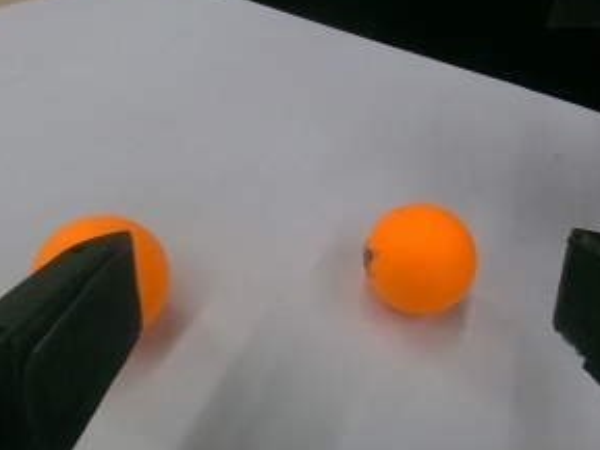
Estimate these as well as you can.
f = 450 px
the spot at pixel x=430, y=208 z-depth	16 cm
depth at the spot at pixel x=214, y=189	21 cm
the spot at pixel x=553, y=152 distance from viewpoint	28 cm
